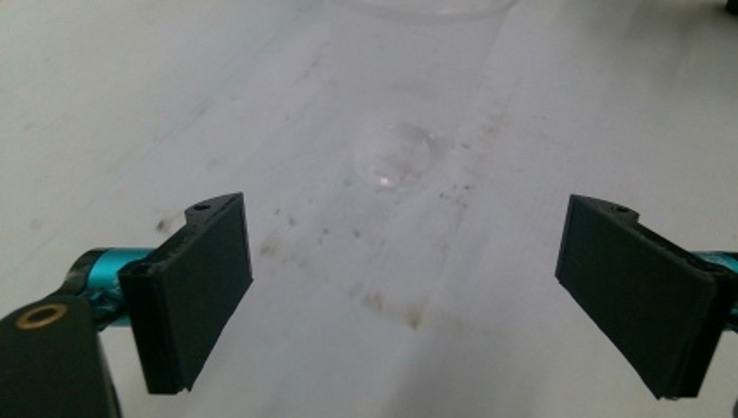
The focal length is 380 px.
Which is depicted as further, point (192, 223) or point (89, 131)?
point (89, 131)

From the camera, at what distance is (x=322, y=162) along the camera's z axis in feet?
0.638

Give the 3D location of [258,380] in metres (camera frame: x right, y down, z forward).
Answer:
(-0.040, 0.062, 0.136)

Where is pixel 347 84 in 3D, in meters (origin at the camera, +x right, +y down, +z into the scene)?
(-0.013, -0.076, 0.231)

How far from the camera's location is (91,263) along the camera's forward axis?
0.075 m

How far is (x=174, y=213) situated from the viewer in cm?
17.5

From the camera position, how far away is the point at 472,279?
0.525 ft

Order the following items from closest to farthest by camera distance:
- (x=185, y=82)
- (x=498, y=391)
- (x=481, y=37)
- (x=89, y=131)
1. (x=498, y=391)
2. (x=89, y=131)
3. (x=185, y=82)
4. (x=481, y=37)

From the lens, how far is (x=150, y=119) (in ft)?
0.689

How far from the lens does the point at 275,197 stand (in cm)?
18.2

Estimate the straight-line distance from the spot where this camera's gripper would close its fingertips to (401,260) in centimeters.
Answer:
5.3

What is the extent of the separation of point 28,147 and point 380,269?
0.195 metres

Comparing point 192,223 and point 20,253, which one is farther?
point 20,253

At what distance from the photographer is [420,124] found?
0.696 feet

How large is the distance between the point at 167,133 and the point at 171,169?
0.027 meters

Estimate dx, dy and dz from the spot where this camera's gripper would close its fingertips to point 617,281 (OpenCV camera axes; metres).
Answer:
(0.045, 0.008, -0.031)

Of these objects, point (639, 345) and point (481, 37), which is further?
point (481, 37)

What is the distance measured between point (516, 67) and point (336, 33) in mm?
123

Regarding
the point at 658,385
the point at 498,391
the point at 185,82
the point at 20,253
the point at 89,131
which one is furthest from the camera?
the point at 185,82

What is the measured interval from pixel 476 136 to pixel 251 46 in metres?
0.159

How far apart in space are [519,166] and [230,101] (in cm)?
16.6

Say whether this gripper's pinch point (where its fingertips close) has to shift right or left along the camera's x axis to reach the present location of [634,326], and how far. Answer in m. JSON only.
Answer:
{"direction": "right", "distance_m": 0.045}

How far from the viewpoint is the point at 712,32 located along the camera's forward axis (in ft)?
0.900

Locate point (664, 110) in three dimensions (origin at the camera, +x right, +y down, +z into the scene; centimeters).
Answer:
(17.7, -5.9, 22.5)

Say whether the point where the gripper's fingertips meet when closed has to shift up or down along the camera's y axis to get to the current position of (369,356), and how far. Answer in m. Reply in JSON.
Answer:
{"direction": "down", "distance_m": 0.048}

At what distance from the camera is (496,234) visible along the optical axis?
0.569 ft

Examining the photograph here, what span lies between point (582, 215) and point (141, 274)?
9.8 cm
